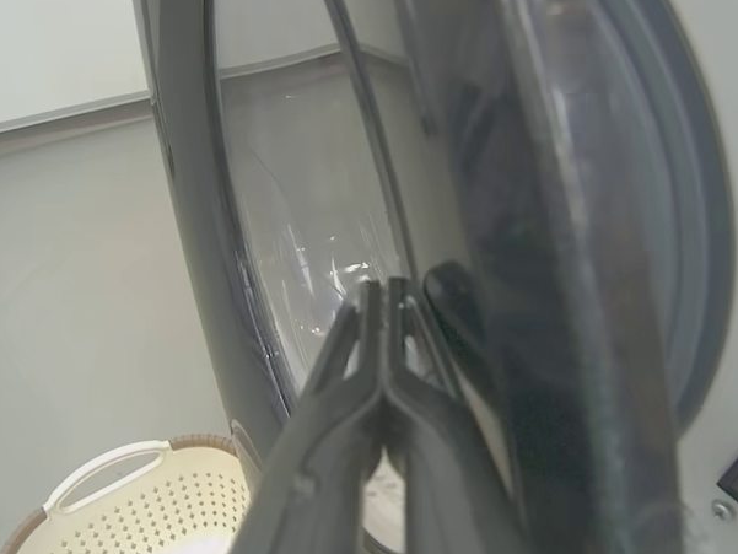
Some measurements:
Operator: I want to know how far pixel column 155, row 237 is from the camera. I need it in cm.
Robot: 101.0 cm
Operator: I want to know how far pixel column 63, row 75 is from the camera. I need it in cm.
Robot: 114.3 cm
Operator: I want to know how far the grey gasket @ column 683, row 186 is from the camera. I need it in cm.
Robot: 17.9 cm
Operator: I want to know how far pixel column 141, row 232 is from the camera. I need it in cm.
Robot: 101.8 cm
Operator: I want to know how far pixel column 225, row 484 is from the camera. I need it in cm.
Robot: 59.8 cm
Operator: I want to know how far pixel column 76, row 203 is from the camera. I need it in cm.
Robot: 106.6 cm
